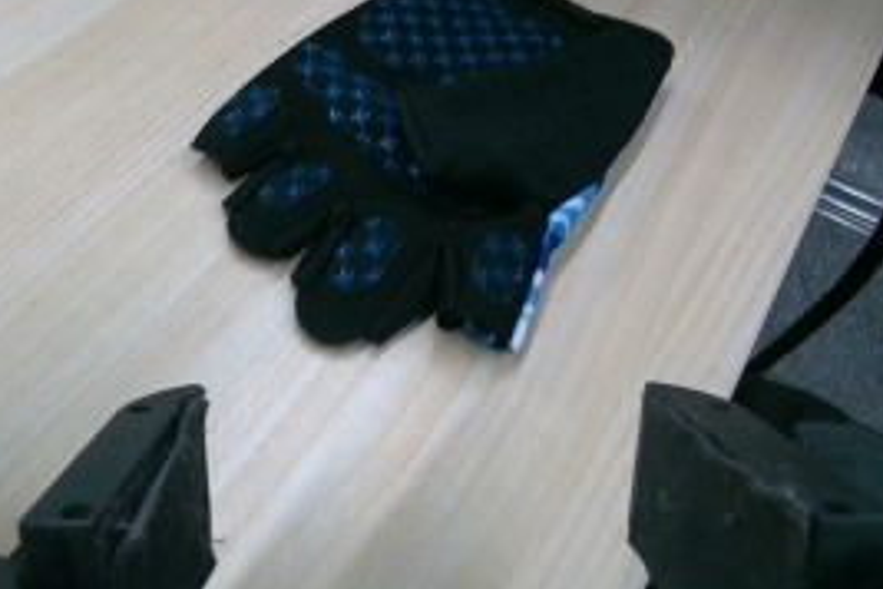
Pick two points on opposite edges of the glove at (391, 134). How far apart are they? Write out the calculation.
Actual size ≈ 8.1 cm
Endpoints: (270, 70), (567, 229)
Apparent size = √((567 - 270)² + (229 - 70)²) = 337 px
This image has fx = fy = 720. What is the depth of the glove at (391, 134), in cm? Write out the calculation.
Distance = focal length × actual size / apparent size = 720 × 8.1 / 337 = 17.3 cm
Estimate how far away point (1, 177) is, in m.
0.17
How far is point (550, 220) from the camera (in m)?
0.16
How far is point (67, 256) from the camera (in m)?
0.16
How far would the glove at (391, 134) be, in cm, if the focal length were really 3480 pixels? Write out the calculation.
Distance = focal length × actual size / apparent size = 3480 × 8.1 / 337 = 83.6 cm
